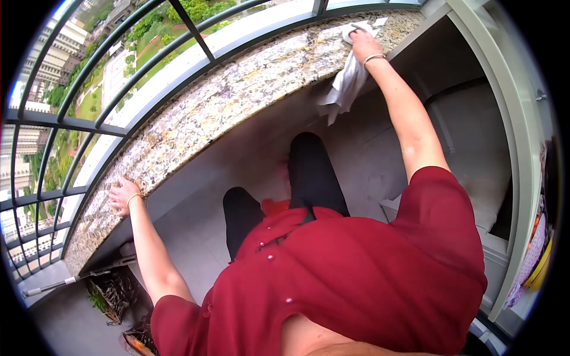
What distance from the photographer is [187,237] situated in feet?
3.554

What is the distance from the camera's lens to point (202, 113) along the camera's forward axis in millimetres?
381

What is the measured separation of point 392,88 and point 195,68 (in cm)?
42.8

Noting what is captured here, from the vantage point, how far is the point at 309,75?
0.370 meters

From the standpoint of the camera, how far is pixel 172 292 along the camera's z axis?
0.775 feet

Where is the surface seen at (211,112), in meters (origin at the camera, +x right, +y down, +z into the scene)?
(-0.153, -0.163, 0.382)

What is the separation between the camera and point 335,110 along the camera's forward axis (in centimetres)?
55.3

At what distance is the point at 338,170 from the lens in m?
1.115

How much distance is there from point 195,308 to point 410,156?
1.367ft

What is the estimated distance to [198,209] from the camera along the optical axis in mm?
1057

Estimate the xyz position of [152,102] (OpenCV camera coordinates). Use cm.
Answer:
(-30.9, -19.7, 34.0)

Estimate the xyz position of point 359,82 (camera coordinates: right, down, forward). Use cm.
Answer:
(21.6, -26.6, 39.8)

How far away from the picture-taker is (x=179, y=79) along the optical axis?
1.105 ft

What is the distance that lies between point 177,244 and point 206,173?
1.838 feet

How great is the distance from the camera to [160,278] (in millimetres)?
241

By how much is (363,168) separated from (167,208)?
4.117 feet

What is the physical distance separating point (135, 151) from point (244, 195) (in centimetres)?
43.7
